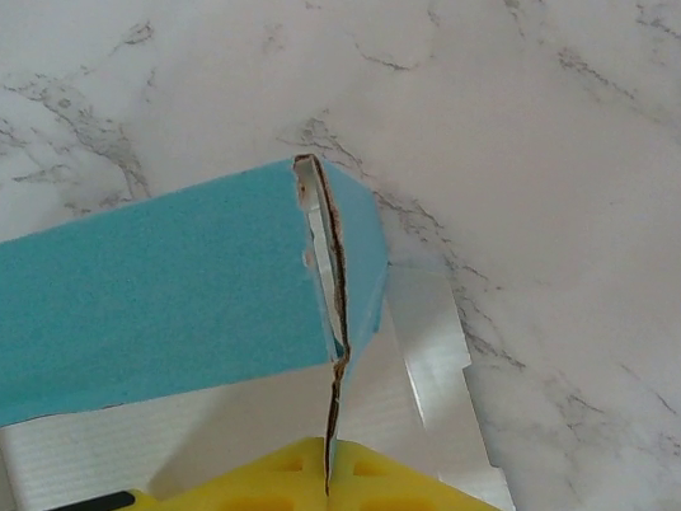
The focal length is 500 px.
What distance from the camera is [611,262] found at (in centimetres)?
18.3

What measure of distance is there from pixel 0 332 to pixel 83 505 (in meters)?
0.13

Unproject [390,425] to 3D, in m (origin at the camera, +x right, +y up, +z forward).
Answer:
(0.020, -0.067, 0.195)

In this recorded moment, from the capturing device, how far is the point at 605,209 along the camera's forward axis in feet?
0.60

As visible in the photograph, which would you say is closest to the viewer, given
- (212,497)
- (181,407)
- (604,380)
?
(212,497)

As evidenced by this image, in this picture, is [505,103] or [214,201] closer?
[214,201]

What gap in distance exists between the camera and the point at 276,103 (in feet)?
0.66

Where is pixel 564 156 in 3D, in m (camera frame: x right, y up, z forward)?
(0.081, 0.036, 0.185)

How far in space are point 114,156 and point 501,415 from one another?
0.619ft

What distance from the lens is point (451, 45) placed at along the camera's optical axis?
0.627 feet

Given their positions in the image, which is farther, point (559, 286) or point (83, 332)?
point (559, 286)

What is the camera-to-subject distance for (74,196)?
21.4 centimetres

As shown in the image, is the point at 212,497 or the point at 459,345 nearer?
the point at 212,497

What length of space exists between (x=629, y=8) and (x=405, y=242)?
11.3 centimetres

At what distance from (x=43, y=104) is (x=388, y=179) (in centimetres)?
15.4

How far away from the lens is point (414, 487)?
72 millimetres

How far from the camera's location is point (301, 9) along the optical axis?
199mm

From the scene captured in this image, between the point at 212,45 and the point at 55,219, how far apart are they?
101 millimetres

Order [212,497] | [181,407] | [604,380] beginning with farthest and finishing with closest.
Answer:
[181,407], [604,380], [212,497]

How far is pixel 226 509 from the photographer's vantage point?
6.7 centimetres

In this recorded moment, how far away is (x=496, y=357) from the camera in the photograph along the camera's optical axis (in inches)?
7.44

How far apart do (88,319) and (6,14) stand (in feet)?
0.72

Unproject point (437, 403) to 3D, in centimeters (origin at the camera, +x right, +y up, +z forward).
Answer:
(3.7, -5.7, 19.2)
